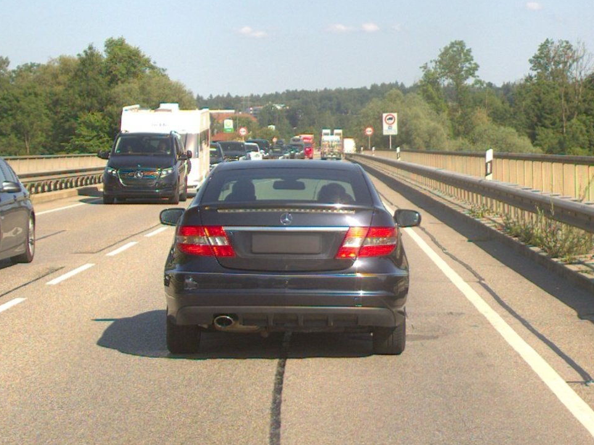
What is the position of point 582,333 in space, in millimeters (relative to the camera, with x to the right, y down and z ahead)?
(2362, 916, 17465)

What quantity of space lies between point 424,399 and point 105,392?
6.65 ft

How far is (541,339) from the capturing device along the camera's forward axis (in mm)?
17057

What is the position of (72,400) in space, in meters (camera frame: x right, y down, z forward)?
(-1.37, 1.08, 12.96)

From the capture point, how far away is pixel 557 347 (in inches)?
648

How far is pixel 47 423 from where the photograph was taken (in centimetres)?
1194

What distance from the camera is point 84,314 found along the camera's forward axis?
1984cm

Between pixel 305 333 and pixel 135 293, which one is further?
pixel 135 293

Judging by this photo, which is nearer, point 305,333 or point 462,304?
point 305,333

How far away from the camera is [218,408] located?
12.7 metres

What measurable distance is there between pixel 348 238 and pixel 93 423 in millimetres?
2444

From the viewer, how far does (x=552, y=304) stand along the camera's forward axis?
20.7m

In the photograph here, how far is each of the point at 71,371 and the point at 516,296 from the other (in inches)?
307

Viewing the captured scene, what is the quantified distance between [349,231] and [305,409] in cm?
157

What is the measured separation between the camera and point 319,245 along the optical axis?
44.9ft

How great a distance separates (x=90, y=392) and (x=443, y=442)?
3.10 meters

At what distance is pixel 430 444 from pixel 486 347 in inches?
206

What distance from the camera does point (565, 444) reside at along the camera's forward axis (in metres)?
11.0

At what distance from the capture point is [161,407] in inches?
497

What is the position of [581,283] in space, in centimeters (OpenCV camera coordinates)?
(306, 65, 2272)

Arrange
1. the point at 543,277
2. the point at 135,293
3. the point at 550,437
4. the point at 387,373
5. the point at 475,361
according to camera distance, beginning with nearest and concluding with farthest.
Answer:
the point at 550,437
the point at 387,373
the point at 475,361
the point at 135,293
the point at 543,277

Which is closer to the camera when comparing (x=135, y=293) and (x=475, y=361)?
(x=475, y=361)

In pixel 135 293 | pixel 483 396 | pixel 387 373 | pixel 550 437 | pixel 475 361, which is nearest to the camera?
pixel 550 437
